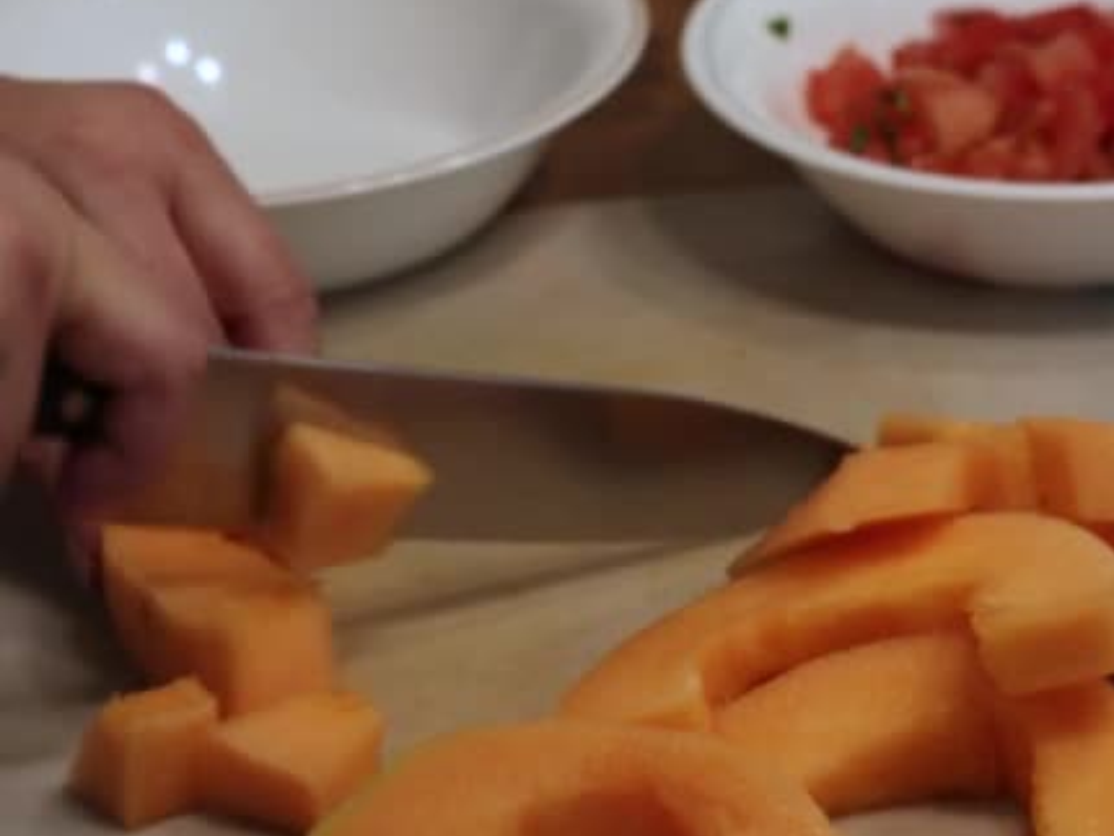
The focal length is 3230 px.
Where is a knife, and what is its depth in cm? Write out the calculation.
Position in the image: (477, 451)
Endpoints: (34, 420), (827, 467)
Size in pixels = sqrt((827 - 34)^2 + (467 - 420)^2) = 794 px
Actual size: about 18.8 cm
Distance from the camera = focal length * actual size / size in pixels = 3230 * 18.8 / 794 = 76.5 cm
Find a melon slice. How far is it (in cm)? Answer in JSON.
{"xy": [879, 596], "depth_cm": 71.8}
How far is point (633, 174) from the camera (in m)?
0.973
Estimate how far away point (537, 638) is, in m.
0.761
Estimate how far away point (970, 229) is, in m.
0.849
